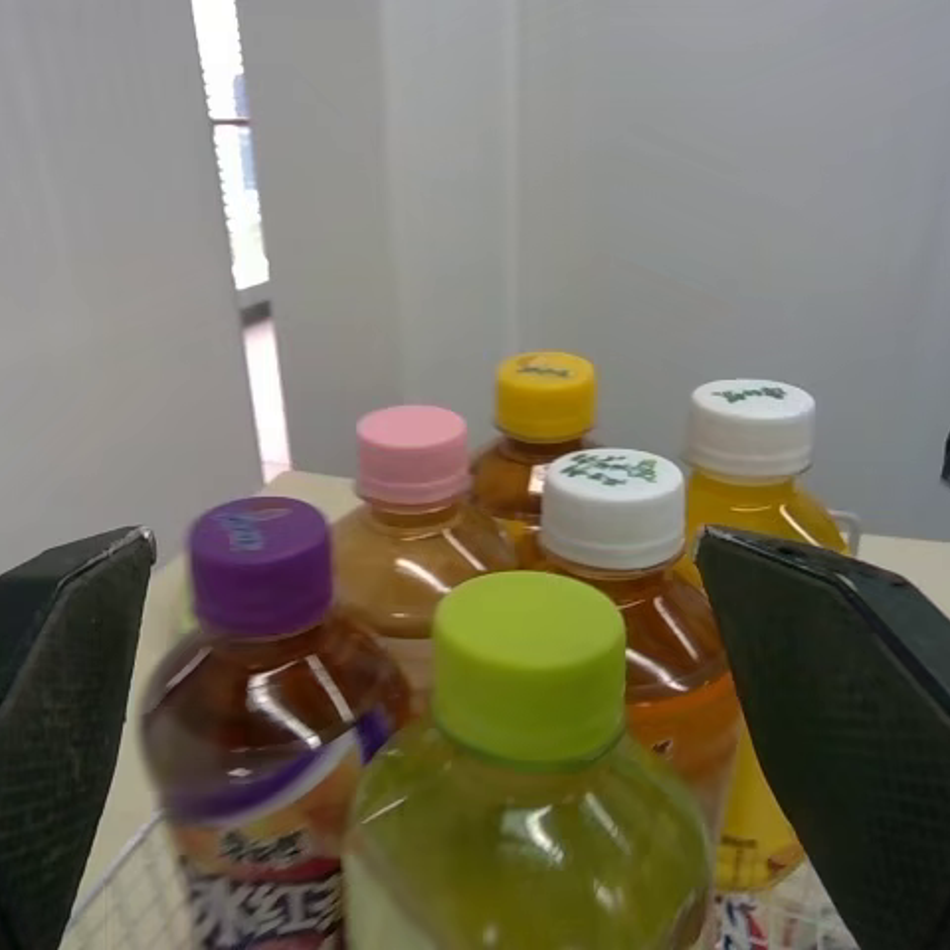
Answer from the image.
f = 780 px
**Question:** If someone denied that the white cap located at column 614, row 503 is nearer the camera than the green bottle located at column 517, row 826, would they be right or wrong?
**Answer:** Right

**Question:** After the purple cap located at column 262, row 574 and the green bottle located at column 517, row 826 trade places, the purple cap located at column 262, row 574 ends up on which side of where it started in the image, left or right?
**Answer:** Right

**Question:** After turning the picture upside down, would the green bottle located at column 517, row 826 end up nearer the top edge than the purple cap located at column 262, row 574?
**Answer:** Yes

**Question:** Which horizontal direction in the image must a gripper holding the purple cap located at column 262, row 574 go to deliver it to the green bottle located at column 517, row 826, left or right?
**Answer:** Right

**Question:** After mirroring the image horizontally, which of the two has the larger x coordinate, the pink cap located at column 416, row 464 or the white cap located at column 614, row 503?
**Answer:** The pink cap

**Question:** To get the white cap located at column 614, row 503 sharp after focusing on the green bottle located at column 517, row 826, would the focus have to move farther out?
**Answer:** Yes

